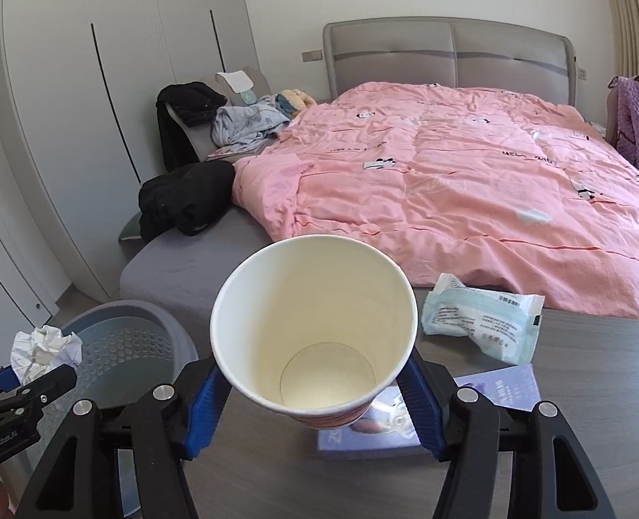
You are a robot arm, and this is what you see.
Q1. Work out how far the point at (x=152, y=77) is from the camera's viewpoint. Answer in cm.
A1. Approx. 126 cm.

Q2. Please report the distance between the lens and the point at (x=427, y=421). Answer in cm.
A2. Approx. 7 cm.

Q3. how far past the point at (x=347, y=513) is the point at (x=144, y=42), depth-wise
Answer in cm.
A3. Approx. 98 cm.

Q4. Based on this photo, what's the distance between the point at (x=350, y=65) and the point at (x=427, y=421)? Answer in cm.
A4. Approx. 228 cm.

